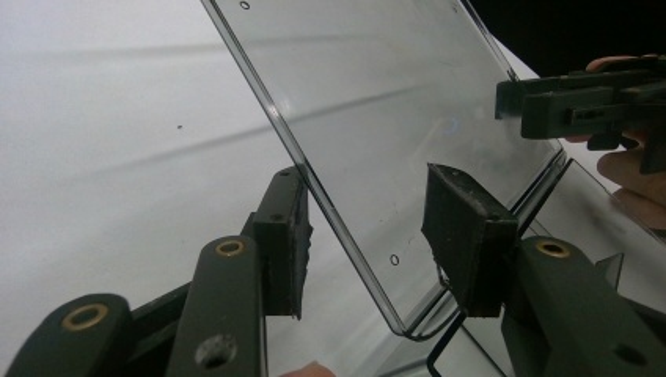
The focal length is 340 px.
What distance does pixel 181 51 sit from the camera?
0.181 m

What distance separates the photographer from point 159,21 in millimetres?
188

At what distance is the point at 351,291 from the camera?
13.7 centimetres

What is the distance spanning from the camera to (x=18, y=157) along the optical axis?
0.114 meters

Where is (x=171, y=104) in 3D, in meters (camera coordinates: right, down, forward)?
(-0.074, -0.039, 0.156)

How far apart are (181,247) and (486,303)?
0.098m

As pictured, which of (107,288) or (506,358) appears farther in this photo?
(506,358)

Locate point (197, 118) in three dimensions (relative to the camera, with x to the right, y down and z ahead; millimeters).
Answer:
(-63, -33, 158)

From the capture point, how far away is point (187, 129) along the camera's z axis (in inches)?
5.98

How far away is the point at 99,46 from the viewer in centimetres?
15.9

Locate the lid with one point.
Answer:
(377, 102)

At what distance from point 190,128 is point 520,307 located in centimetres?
14.3

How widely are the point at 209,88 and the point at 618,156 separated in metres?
0.252

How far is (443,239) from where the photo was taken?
0.277 ft

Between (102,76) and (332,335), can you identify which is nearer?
(332,335)

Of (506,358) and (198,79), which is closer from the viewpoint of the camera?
(506,358)

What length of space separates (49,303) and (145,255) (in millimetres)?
27

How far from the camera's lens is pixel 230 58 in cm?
19.5
